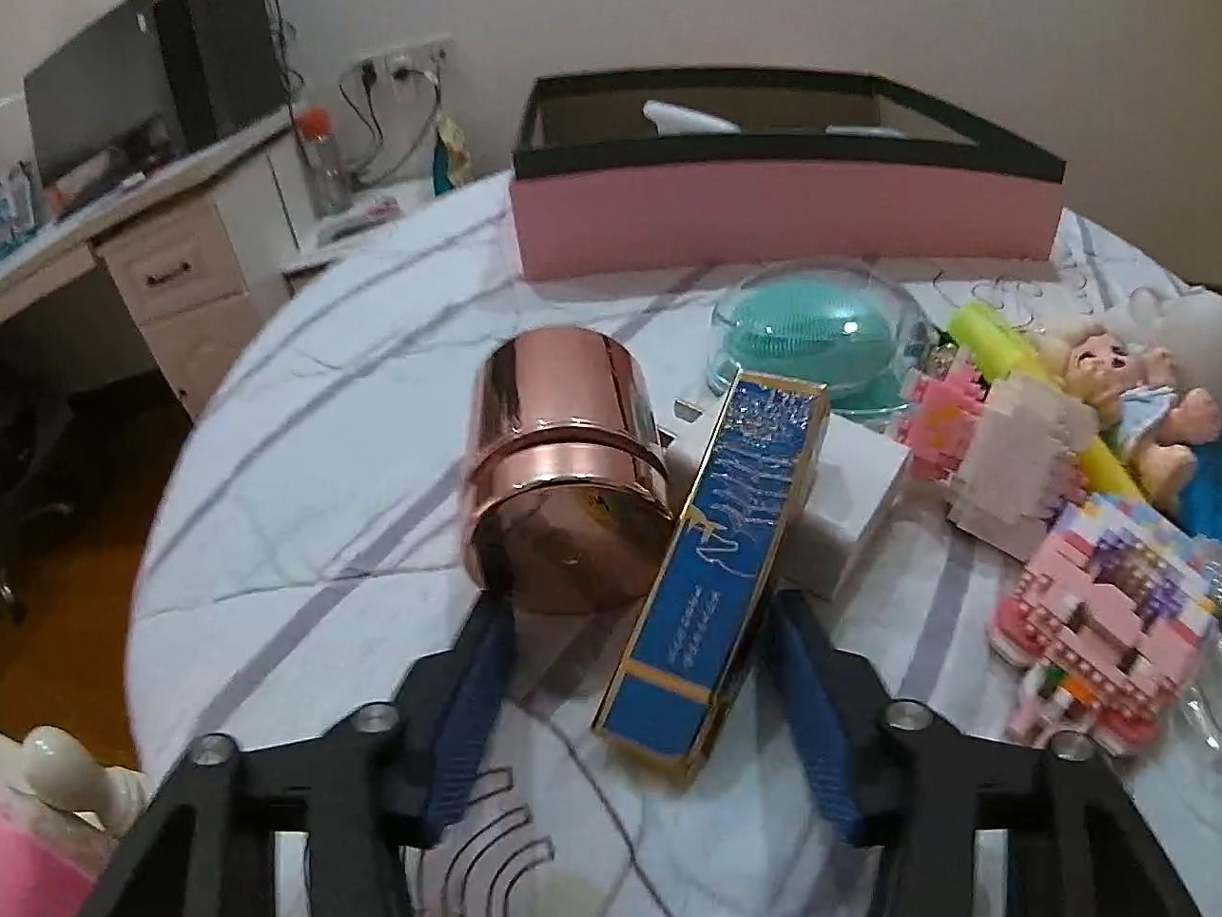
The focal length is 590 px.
Sweeping across the image from its left edge, which of the teal dome at (815,331) or the yellow marker at (1000,341) would the gripper draw level with first?
A: the yellow marker
B: the teal dome
=> B
Project the centers of the doll at (1124,398) and the teal dome at (815,331) onto the image's horizontal axis. Which end of the resulting interval, right or left, comes from the teal dome at (815,331)?
A: left
B: right
=> A
